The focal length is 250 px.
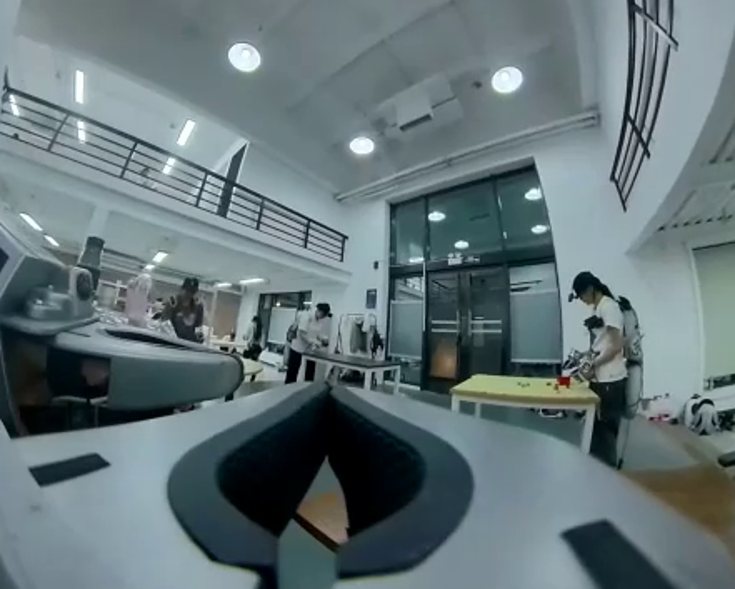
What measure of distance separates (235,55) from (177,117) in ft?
8.884

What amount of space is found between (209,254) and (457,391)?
467.0 centimetres

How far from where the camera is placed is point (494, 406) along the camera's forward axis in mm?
3653

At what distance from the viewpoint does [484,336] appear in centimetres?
442.8

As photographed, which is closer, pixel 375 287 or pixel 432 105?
pixel 432 105

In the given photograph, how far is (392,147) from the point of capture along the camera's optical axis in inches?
195.30

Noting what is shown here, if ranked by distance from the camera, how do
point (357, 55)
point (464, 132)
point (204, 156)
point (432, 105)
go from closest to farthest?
point (357, 55) < point (432, 105) < point (464, 132) < point (204, 156)

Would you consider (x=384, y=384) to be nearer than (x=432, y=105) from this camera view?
No

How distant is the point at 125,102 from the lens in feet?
9.406

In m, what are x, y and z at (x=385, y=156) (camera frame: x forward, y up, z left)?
(5.236, 3.145, -0.482)

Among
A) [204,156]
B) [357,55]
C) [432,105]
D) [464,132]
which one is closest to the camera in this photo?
[357,55]

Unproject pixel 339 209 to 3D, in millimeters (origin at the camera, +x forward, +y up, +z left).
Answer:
(6080, 2153, 698)

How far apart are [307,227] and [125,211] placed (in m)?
3.392

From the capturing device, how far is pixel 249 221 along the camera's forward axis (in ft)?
13.827

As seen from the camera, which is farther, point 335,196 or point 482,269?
point 335,196

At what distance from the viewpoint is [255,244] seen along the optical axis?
4.133 m

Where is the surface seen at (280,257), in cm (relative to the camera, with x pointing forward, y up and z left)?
(455.6, 68.6, 165.1)

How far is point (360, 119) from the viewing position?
14.623 ft

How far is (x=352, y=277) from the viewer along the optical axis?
5.926m

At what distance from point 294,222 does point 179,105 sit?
11.745ft

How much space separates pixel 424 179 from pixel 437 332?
3230 mm

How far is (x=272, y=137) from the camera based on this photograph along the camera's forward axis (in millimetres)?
4405

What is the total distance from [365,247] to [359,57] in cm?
392.2
